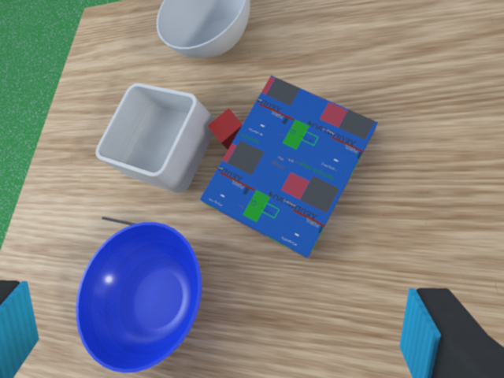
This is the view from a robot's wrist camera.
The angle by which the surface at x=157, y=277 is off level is 0 degrees.
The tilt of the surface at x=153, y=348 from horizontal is 44 degrees.
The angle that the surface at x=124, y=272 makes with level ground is 43 degrees.
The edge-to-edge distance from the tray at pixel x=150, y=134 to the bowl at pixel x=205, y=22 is 49 mm.
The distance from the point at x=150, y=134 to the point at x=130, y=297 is 196 mm.
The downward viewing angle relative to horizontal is 59 degrees.
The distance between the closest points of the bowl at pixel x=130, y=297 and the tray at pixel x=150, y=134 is 46 mm.
